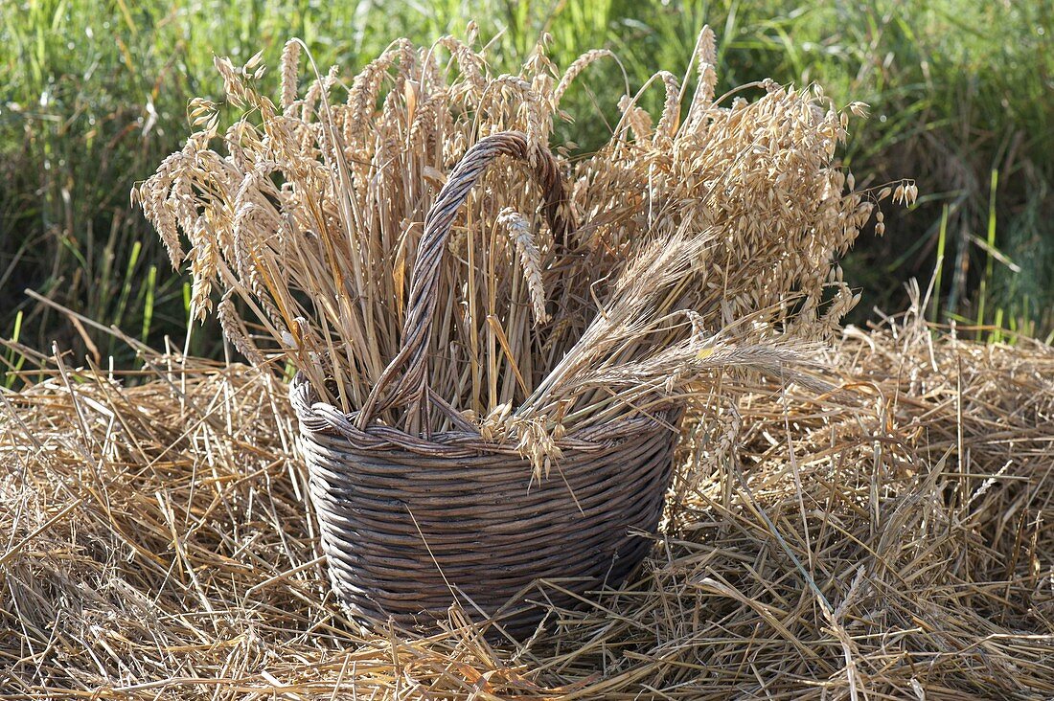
the point at (689,151) depth (from camera) - 1.64 metres
distance from the basket handle seen at (433,267) to the wicker basket seen at (467,479) - 0.20 metres
viewer distance to the point at (874,457) - 1.86 metres
distance camera to the wicker basket seen at (467,479) - 1.56 metres
